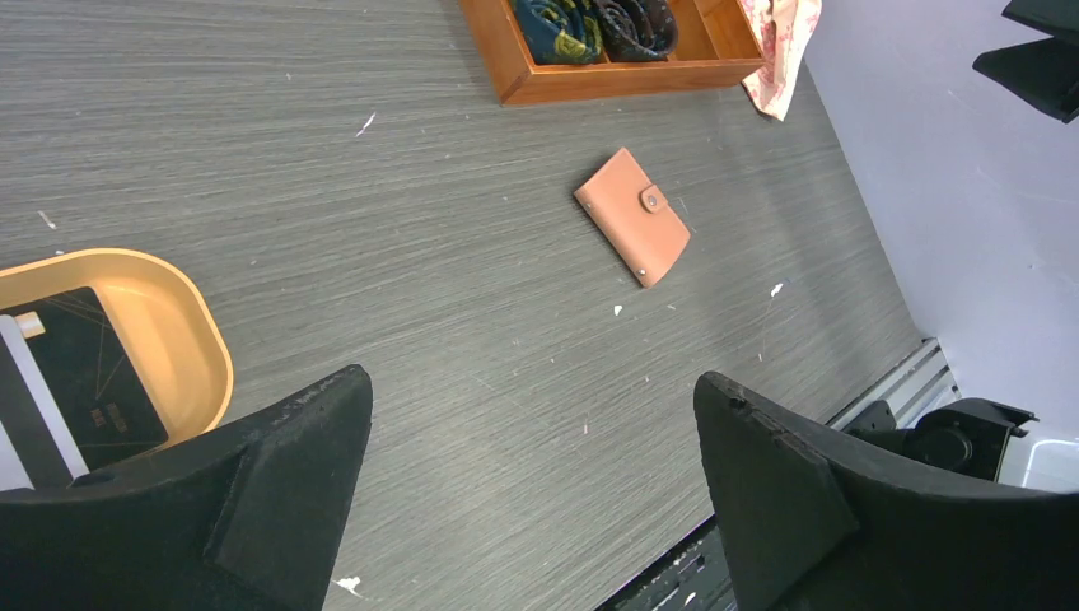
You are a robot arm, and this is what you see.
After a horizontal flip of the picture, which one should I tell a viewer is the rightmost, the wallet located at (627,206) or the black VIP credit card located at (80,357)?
the black VIP credit card
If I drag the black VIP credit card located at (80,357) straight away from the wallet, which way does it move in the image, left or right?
left
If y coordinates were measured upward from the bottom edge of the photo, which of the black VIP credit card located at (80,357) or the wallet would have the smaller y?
the black VIP credit card
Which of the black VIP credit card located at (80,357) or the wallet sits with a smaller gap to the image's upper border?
the wallet
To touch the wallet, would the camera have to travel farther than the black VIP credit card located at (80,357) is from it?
yes
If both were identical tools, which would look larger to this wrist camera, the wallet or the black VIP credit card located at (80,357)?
the black VIP credit card
